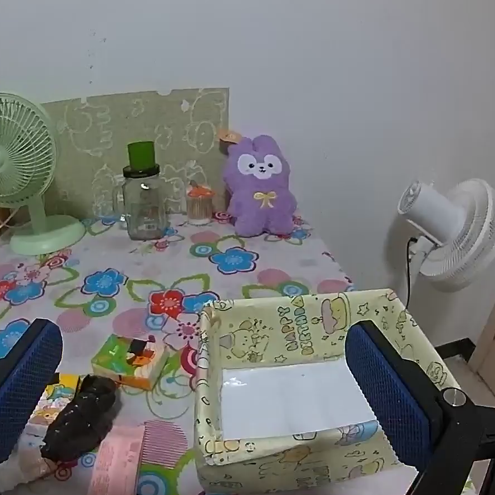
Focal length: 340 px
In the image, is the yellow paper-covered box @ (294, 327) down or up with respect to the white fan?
down
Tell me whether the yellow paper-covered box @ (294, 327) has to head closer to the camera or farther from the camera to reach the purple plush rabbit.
farther
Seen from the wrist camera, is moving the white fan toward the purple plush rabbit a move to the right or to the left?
left
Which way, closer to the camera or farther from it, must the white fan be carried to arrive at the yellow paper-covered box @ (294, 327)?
closer
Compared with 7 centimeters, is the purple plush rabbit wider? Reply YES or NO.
YES
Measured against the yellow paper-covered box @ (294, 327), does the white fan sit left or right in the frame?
right
